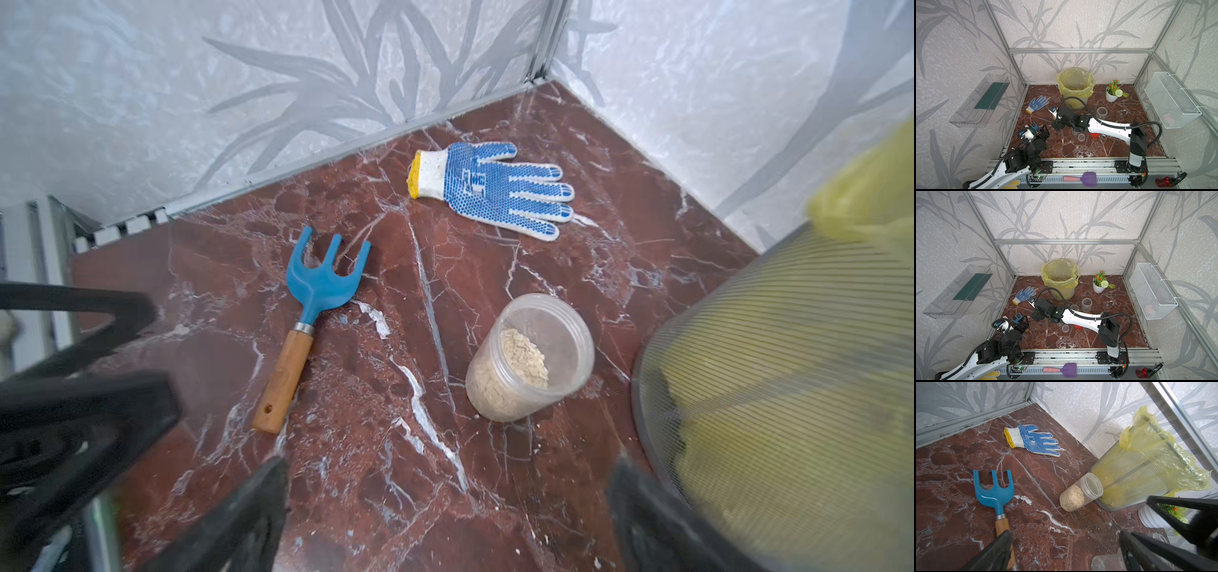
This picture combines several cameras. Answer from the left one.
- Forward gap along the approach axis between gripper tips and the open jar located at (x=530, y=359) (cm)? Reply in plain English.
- Close to 11.0 cm.
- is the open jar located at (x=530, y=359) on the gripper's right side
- Yes
